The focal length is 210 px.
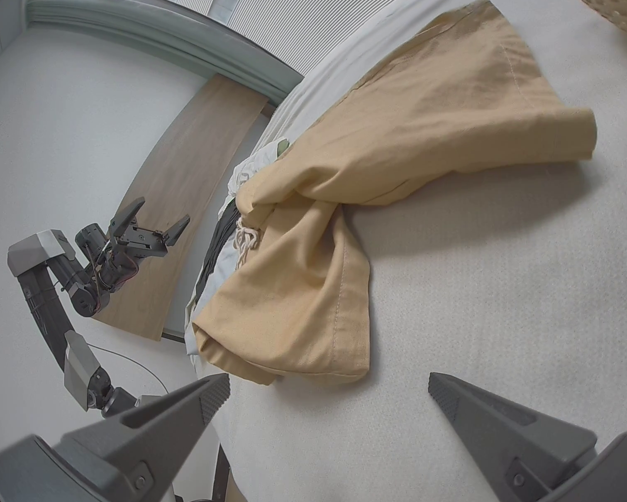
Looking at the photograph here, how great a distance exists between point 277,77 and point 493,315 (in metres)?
1.484

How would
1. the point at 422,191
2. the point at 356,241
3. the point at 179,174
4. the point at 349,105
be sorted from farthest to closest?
the point at 179,174 > the point at 349,105 > the point at 356,241 > the point at 422,191

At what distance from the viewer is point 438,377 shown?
0.230 feet

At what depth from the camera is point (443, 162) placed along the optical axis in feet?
0.272

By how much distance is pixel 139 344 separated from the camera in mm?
788

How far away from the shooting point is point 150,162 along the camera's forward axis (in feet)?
2.868

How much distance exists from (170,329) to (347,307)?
105.6cm

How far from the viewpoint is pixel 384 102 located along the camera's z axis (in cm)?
15.7

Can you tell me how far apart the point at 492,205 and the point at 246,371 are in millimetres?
193

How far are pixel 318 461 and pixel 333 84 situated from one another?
1.967 ft

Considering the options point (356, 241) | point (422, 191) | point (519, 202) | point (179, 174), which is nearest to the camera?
point (519, 202)

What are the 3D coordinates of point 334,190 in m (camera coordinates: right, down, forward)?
(0.013, -0.038, 0.132)

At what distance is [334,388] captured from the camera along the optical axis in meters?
0.122

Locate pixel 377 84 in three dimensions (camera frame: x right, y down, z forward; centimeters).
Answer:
(7.0, -19.1, 20.4)

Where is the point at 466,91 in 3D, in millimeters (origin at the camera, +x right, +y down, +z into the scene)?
(78, -85, 81)

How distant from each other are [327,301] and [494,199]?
10.3cm

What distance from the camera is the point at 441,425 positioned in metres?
0.064

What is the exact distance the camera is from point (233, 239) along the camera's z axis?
49.4 cm

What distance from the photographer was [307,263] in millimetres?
146

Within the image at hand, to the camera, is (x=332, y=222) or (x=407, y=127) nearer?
(x=407, y=127)

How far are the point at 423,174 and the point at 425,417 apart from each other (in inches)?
4.54

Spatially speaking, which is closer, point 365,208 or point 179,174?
point 365,208

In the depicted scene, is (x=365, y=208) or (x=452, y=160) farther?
(x=365, y=208)
